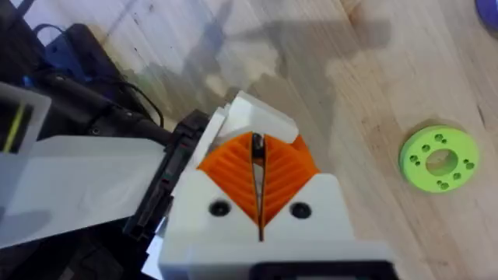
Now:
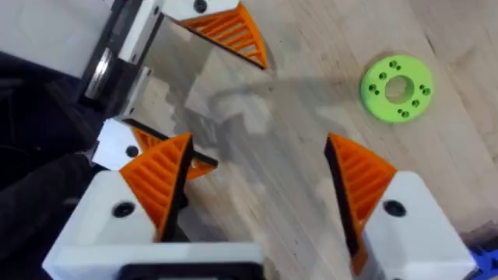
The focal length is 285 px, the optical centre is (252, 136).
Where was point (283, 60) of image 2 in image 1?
[321, 121]
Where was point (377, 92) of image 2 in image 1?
[418, 163]
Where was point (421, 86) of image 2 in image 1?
[465, 161]
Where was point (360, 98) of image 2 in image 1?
[398, 162]
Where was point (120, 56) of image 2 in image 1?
[174, 195]
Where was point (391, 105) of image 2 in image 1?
[430, 176]
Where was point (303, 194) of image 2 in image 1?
hidden
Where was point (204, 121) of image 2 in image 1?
hidden
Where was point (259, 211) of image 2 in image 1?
hidden
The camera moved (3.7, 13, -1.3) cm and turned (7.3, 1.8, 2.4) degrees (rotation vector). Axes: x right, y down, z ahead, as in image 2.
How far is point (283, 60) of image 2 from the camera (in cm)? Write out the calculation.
Match in image 1: (321, 121)
Lens distortion: small
Without the rotation = (321, 121) rotated by (-7.3, -1.8, -2.4) degrees = (312, 155)
Disparity in y = 155 - 60 = 95 px
Pixels from centre = 155 - 136 = 19 px
Depth = (focal length * move down - pixels from centre * move ahead) / disparity = (285 * 13 - 19 * (-1.3)) / 95 = (3705 - (-24.7)) / 95 = 3729.7 / 95 = 39.3 cm
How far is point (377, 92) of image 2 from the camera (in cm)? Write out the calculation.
Match in image 1: (418, 163)
Lens distortion: small
Without the rotation = (418, 163) rotated by (-7.3, -1.8, -2.4) degrees = (411, 193)
Disparity in y = 193 - 92 = 101 px
Pixels from centre = 193 - 136 = 57 px
Depth = (focal length * move down - pixels from centre * move ahead) / disparity = (285 * 13 - 57 * (-1.3)) / 101 = (3705 - (-74.1)) / 101 = 3779.1 / 101 = 37.4 cm
